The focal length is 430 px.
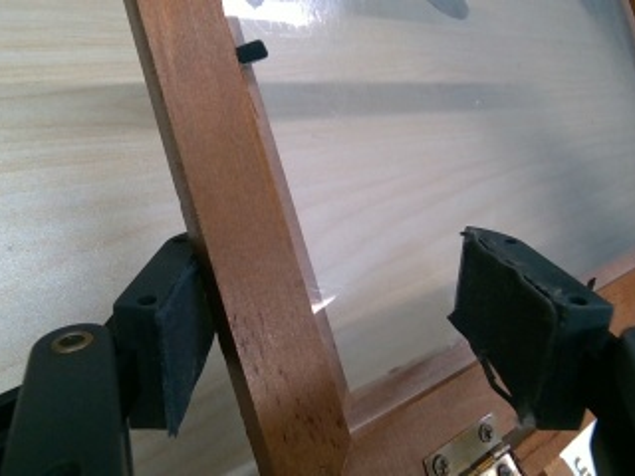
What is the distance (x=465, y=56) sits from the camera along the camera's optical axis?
0.959 ft

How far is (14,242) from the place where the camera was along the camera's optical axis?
11.8 centimetres

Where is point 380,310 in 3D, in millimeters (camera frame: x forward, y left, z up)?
(164, -23, -27)

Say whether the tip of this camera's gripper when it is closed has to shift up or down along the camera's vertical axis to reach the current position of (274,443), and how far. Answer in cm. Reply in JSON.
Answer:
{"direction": "down", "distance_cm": 2.7}

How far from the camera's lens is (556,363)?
7.1cm

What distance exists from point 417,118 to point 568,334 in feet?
0.60

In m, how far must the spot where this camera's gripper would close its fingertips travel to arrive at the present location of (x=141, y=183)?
0.08

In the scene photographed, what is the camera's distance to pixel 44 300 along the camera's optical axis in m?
0.12

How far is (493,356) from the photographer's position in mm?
87

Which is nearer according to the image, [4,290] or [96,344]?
[96,344]

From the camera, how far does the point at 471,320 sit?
0.09m

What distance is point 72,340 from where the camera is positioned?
0.206 ft

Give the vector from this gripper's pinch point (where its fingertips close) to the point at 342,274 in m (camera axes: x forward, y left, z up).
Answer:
(0.050, -0.003, -0.006)

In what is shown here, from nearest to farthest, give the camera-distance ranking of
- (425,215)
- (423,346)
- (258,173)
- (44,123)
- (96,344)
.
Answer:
(96,344) < (258,173) < (44,123) < (423,346) < (425,215)

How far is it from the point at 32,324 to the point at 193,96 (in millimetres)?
80

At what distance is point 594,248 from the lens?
0.830ft

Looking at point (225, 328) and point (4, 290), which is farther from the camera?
point (4, 290)

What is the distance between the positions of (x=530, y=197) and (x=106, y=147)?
21.9 cm

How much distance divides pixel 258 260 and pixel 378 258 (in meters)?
0.10

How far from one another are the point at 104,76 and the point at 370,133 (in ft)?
0.39

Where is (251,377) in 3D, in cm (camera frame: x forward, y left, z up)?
(7.4, 1.2, -2.4)

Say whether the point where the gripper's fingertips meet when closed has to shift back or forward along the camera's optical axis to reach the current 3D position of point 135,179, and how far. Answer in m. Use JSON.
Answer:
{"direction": "forward", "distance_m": 0.030}

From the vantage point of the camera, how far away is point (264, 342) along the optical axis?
77 millimetres

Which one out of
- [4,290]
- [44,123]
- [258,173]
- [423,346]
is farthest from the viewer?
[423,346]

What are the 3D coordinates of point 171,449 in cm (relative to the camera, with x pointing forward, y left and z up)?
(11.4, 3.9, -5.7)

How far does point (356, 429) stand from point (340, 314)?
2.98 inches

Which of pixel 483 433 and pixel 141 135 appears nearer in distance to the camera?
pixel 483 433
